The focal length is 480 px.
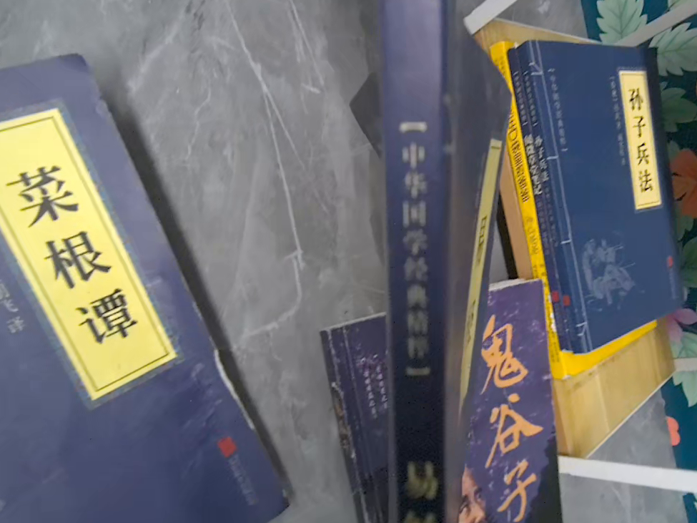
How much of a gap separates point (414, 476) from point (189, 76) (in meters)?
0.220

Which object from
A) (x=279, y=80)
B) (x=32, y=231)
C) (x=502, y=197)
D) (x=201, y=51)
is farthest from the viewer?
(x=502, y=197)

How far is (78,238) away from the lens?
18.8 centimetres

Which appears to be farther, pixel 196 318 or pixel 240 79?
pixel 240 79

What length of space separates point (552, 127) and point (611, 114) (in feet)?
0.194

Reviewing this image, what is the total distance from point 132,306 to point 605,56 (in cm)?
31.4

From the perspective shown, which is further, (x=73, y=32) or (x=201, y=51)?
(x=201, y=51)

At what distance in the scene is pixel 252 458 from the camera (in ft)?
0.701

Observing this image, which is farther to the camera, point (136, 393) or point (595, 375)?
point (595, 375)

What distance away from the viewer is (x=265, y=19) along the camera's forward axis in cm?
26.6

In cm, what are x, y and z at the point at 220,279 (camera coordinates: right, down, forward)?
(-5.7, 0.8, 23.4)

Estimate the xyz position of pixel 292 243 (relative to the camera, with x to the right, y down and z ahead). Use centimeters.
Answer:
(-2.6, -0.8, 25.6)

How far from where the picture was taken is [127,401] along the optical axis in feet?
0.637

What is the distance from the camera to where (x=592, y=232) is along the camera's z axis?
11.56 inches

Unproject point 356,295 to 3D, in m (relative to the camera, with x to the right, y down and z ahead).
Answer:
(0.007, 0.018, 0.273)

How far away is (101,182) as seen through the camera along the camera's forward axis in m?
0.190

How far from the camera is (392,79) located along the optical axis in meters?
0.056

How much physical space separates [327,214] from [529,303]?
0.137 metres

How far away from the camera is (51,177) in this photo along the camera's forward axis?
0.184 metres

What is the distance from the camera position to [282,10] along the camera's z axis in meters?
0.273

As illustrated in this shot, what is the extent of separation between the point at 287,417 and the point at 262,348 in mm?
35

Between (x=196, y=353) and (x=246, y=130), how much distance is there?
0.107 meters

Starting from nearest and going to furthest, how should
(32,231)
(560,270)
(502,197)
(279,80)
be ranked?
(32,231)
(279,80)
(560,270)
(502,197)
